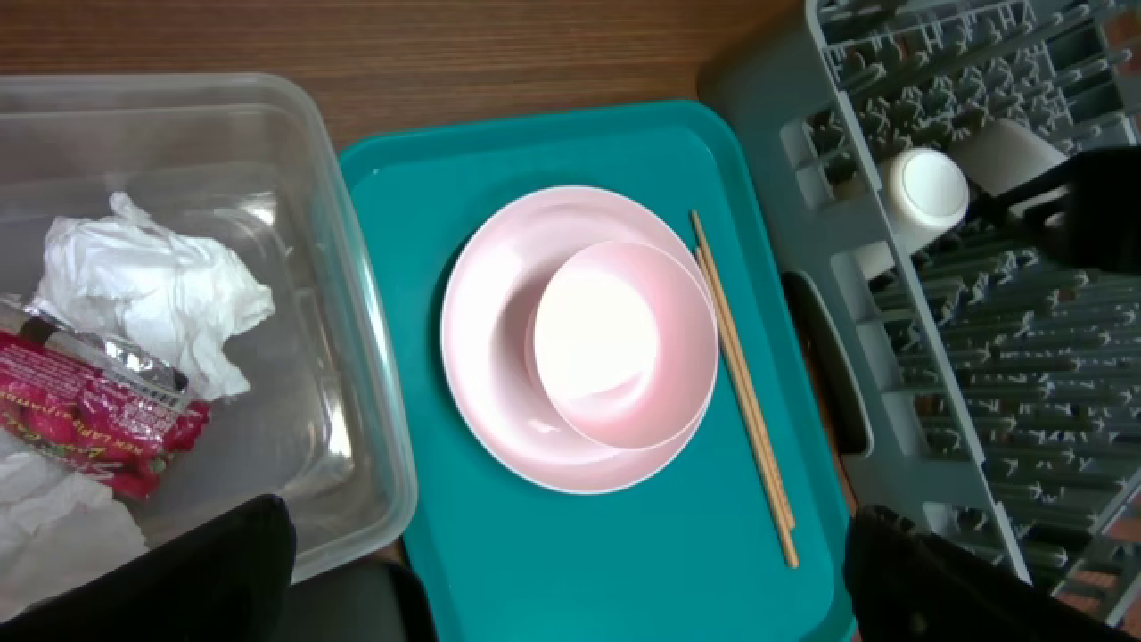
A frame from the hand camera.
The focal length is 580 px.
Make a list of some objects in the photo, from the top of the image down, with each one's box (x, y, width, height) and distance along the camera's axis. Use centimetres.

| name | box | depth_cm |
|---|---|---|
| gray dish rack | [699, 0, 442, 624] | 47.3 |
| clear plastic bin | [0, 75, 417, 506] | 27.6 |
| teal tray | [341, 102, 513, 540] | 38.2 |
| pink plate | [440, 187, 270, 307] | 34.5 |
| crumpled white tissue | [34, 193, 241, 208] | 24.4 |
| wooden chopstick | [692, 212, 107, 357] | 41.3 |
| pink bowl | [533, 241, 185, 208] | 37.6 |
| pink snack wrapper | [0, 309, 210, 190] | 22.1 |
| crumpled white tissue | [0, 430, 148, 192] | 23.8 |

